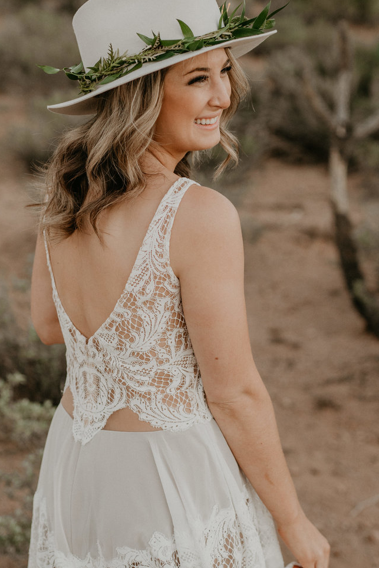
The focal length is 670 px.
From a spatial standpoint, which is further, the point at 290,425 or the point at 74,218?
the point at 290,425

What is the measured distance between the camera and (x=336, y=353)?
4.50 meters

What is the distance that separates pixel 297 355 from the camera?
452 centimetres

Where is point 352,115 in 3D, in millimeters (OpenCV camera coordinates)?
(1782, -1849, 7379)

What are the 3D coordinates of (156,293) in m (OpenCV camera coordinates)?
(-0.07, 0.02, 1.35)

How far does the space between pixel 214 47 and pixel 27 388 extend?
278 centimetres

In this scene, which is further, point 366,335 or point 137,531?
point 366,335

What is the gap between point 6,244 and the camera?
18.2ft

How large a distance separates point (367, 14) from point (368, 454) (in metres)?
9.61

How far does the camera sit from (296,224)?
20.3 feet

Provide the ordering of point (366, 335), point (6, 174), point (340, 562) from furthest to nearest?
point (6, 174) → point (366, 335) → point (340, 562)

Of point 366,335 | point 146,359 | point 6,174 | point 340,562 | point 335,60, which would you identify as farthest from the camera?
point 335,60

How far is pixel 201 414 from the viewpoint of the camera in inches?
58.6

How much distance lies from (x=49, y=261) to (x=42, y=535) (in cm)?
71

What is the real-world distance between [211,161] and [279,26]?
14.5 feet

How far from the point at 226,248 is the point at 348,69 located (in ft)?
11.9

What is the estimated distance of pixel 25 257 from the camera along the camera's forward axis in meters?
5.39

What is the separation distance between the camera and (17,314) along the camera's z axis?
437 centimetres

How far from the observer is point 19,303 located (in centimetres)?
428

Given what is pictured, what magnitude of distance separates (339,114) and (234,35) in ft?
10.2

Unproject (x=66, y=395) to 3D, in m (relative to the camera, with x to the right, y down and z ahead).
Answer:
(-0.32, 0.29, 1.71)

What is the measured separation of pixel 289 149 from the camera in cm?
743

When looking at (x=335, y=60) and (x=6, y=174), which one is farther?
(x=335, y=60)
